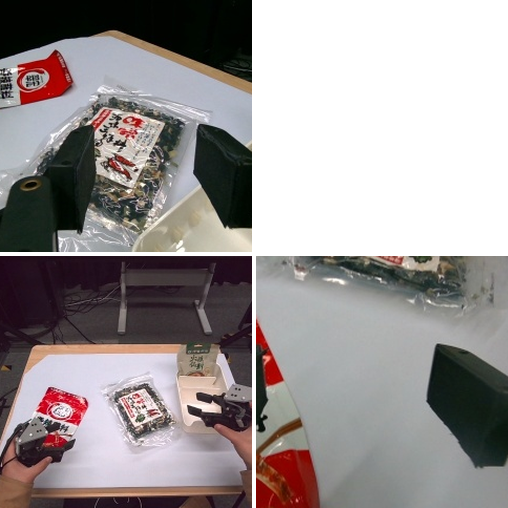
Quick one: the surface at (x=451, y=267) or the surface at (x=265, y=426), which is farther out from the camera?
the surface at (x=451, y=267)
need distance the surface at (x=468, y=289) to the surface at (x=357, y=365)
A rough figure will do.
138 mm
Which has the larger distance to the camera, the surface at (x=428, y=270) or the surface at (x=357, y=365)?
the surface at (x=428, y=270)
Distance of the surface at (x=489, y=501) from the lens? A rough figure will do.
168 mm
